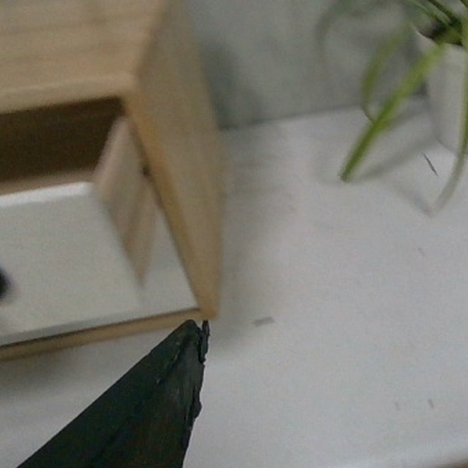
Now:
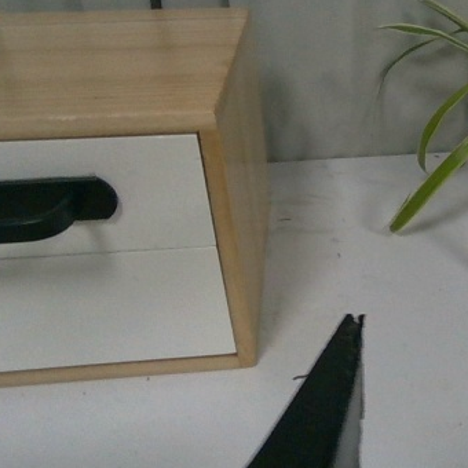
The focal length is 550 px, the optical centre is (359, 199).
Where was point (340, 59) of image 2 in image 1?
[276, 20]
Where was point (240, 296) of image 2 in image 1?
[191, 251]
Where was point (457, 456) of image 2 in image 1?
[410, 372]
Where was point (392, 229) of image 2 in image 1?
[344, 178]
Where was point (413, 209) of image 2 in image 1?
[361, 157]
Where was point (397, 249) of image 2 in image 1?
[349, 197]
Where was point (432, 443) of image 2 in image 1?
[387, 364]
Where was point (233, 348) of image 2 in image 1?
[195, 304]
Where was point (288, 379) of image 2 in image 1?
[250, 324]
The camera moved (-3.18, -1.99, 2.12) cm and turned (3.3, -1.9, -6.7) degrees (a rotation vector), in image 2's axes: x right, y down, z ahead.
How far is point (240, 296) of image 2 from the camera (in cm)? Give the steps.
Same point in image 1: (191, 251)
Lens distortion: small
Without the rotation = (191, 251) rotated by (-3.3, 1.9, 6.7) degrees = (203, 264)
Shift in x = 203 - 240 = -37 px
Pixels from centre = 203 - 359 = -156 px
Depth = (focal length * move right - pixels from centre * move ahead) / shift = (550 * (-3.18) - (-156) * 2.12) / (-37) = (-1749 - (-330.72)) / (-37) = -1418.28 / (-37) = 38.3 cm
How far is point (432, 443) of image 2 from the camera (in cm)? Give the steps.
Same point in image 1: (387, 364)
Lens distortion: small
Without the rotation = (387, 364) rotated by (-3.3, 1.9, 6.7) degrees = (384, 403)
Shift in x = 384 - 432 = -48 px
Pixels from centre = 384 - 359 = 25 px
Depth = (focal length * move right - pixels from centre * move ahead) / shift = (550 * (-3.18) - 25 * 2.12) / (-48) = (-1749 - 53) / (-48) = -1802 / (-48) = 37.5 cm
